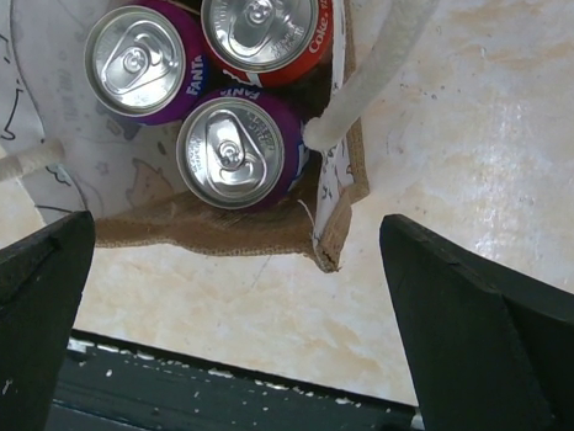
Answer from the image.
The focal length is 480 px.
| the coarse-woven canvas bag seen at (35, 4) distance from viewpoint (cm) | 25.8 |
| the purple can seen at (147, 72) lateral offset from the gripper axis (cm) | 4.7 left |
| L/R of the coarse-woven canvas bag seen at (35, 4) w.r.t. gripper | left |
| the purple can seen at (147, 72) along-axis offset from the jaw tips (cm) | 10.5 |
